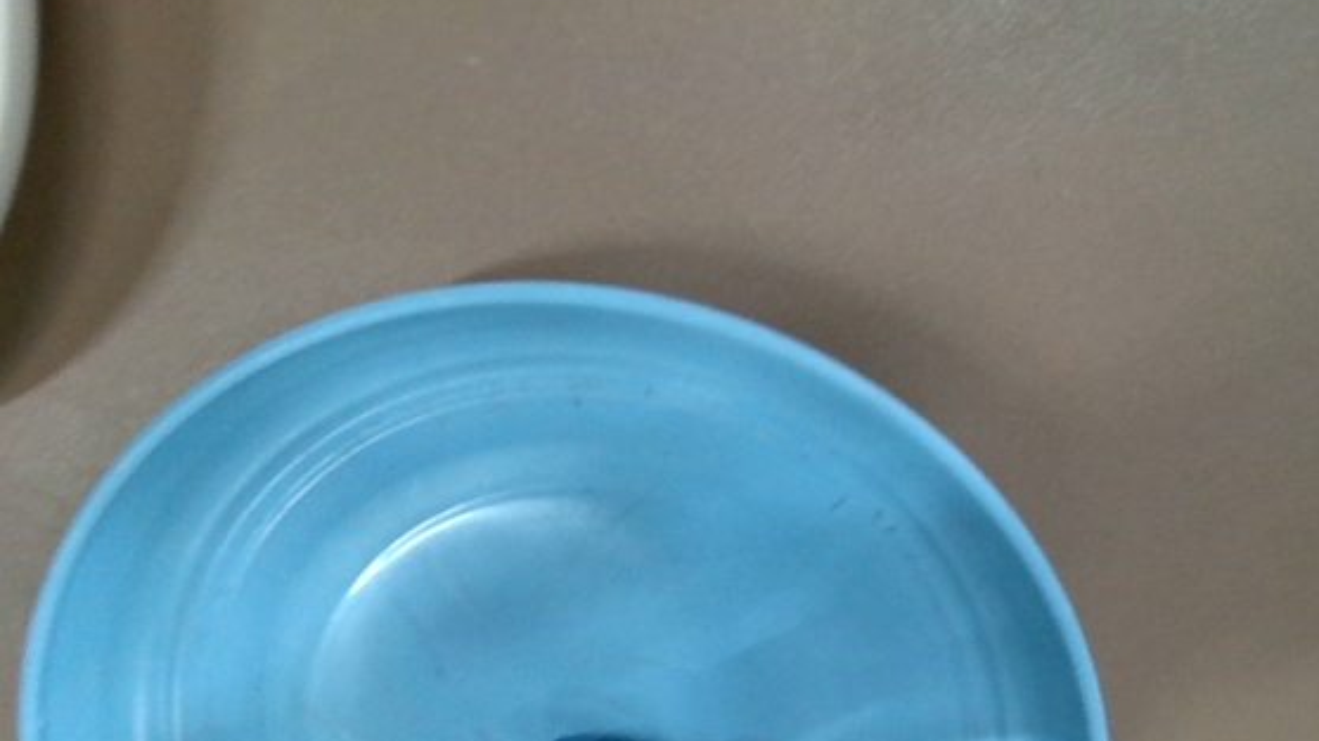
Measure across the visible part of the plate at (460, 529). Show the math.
Real size ≈ 17.9 cm
Opposite edges: (23, 676), (1053, 570)
Size in the image = √((1053 − 23)² + (676 − 570)²) = 1035 px
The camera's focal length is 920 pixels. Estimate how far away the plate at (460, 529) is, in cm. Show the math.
Distance from the camera = focal length × real size ÷ size in the image = 920 × 17.9 ÷ 1035 = 15.9 cm
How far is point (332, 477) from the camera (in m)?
0.168
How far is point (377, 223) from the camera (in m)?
0.163
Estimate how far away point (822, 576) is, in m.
0.176
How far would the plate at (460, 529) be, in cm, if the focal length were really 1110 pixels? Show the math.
Distance from the camera = focal length × real size ÷ size in the image = 1110 × 17.9 ÷ 1035 = 19.2 cm
